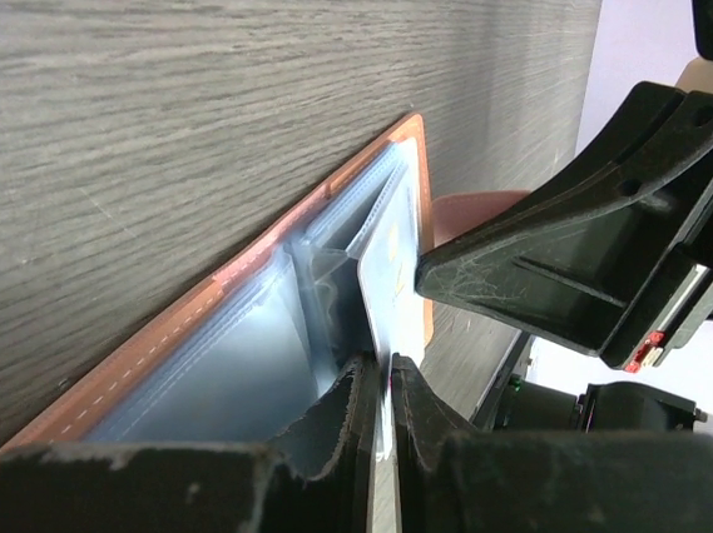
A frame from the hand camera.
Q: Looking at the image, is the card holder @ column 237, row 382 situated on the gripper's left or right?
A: left
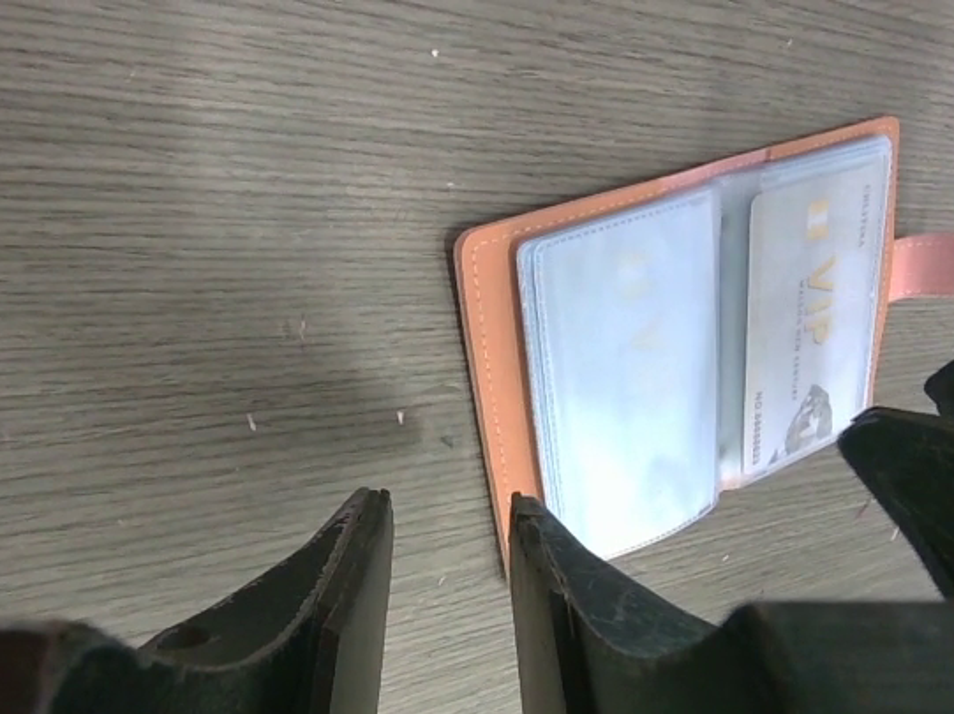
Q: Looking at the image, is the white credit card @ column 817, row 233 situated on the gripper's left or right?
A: right
